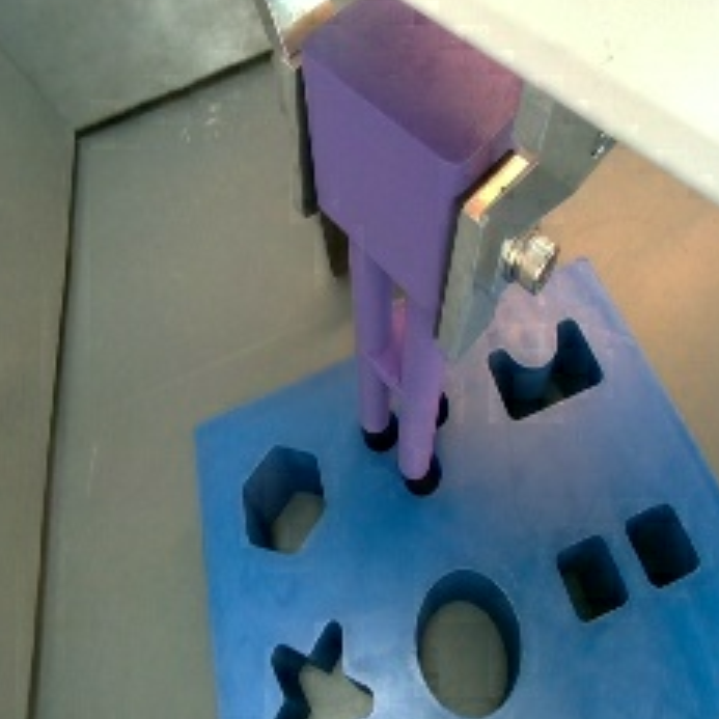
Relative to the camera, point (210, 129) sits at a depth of 45 centimeters.
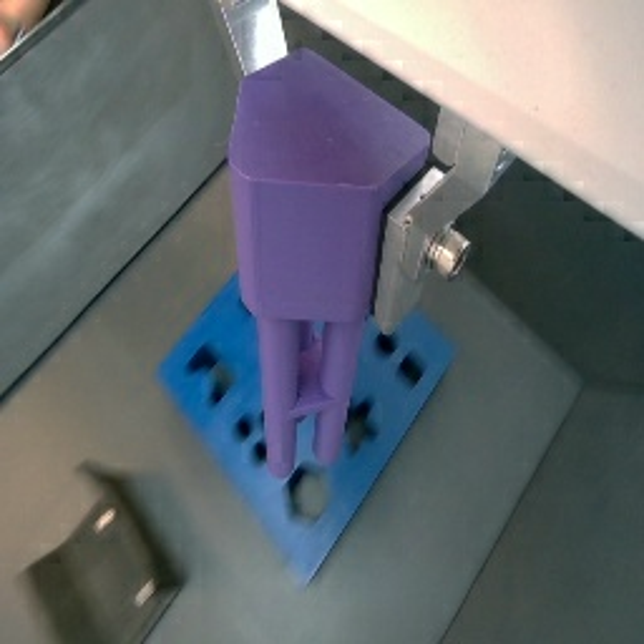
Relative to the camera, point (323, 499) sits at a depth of 41 centimeters.
